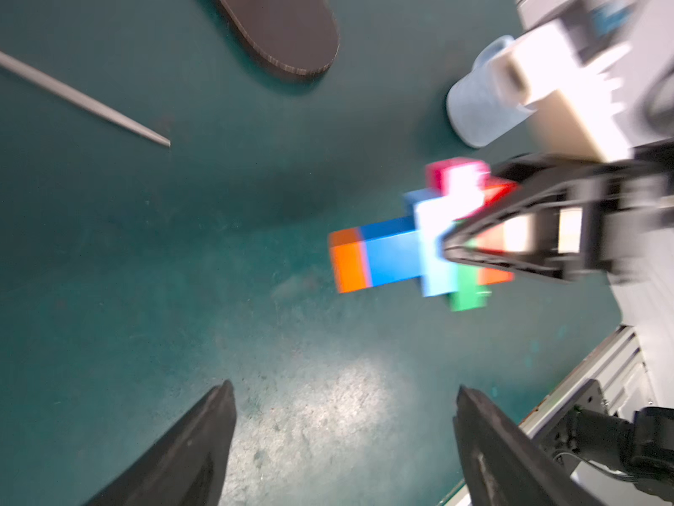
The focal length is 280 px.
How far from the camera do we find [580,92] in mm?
131

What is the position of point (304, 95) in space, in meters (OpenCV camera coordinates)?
(-0.036, -0.166, 0.316)

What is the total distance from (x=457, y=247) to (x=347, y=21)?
347 millimetres

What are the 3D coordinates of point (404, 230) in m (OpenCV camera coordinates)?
(0.039, -0.012, 0.163)

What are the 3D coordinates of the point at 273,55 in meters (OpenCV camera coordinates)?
(-0.064, -0.188, 0.284)

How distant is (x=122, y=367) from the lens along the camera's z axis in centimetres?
21.4

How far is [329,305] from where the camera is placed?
0.950 ft

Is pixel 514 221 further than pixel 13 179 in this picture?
No

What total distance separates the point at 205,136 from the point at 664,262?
0.78 metres

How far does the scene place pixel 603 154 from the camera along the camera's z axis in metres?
0.14

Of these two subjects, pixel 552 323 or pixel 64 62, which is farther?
pixel 552 323

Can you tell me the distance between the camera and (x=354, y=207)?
321 millimetres

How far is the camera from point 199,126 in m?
0.26

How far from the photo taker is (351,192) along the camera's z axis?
32.3 centimetres

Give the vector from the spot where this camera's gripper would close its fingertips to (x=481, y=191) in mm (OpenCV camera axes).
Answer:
(80, -82, 62)

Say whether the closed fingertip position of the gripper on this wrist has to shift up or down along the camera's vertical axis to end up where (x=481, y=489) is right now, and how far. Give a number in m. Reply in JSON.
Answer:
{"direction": "down", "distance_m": 0.017}

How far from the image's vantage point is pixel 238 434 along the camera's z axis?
0.24 m

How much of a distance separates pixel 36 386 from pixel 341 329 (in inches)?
8.82

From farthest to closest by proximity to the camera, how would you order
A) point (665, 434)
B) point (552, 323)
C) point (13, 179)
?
point (552, 323), point (665, 434), point (13, 179)

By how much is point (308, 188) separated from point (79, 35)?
0.22 meters

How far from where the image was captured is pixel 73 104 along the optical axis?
0.737ft

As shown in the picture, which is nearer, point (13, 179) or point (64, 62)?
point (13, 179)

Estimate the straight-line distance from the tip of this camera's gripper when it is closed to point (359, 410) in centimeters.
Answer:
21.5

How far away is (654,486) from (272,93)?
2.016 feet

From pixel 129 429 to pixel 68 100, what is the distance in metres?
0.24

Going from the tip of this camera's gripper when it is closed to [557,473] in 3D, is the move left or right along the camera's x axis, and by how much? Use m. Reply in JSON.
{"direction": "right", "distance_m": 0.045}

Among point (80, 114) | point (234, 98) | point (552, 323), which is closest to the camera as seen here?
point (80, 114)
